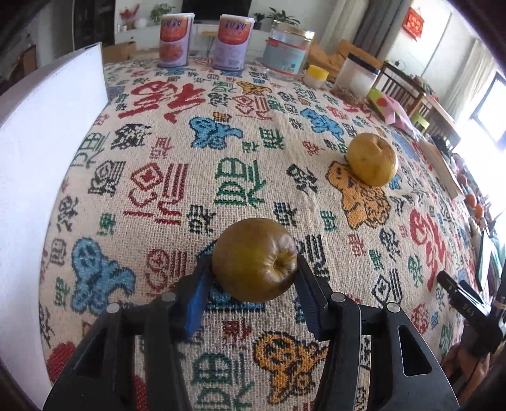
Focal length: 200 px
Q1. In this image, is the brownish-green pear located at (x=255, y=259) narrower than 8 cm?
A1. yes

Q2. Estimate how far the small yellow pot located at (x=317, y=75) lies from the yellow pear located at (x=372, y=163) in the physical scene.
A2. 28.6 cm

